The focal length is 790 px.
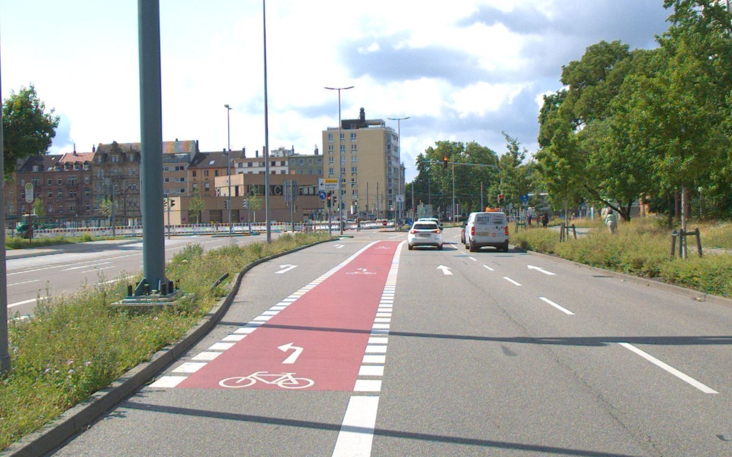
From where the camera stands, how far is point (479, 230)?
38250mm

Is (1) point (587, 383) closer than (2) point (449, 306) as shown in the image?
Yes

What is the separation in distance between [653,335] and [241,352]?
5.35 metres

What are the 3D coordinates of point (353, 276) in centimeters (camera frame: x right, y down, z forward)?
(-34, 125, 2158)

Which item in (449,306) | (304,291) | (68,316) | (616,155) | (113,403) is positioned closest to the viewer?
(113,403)

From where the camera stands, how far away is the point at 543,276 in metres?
21.5

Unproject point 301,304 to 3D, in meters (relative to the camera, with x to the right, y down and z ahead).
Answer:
(-1.18, 1.32, 14.41)

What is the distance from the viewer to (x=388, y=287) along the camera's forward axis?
1788 centimetres

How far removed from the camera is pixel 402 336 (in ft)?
34.2

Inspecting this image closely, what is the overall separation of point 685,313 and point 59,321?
9.42 m

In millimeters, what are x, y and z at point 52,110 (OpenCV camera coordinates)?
(-20846, -7474, 52743)

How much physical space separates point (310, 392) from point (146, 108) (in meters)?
6.53

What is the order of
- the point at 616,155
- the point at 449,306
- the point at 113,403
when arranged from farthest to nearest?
the point at 616,155 > the point at 449,306 > the point at 113,403

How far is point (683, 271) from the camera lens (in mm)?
17542

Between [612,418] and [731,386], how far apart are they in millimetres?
1857

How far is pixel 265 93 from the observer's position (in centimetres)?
3816

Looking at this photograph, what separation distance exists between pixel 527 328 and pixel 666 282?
8301mm

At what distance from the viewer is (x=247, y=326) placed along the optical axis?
11389 millimetres

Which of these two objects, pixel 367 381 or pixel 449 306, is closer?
pixel 367 381

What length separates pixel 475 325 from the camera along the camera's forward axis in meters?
11.5

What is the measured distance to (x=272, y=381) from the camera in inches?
294

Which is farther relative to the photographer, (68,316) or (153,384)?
(68,316)

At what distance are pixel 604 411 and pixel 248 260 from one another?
828 inches
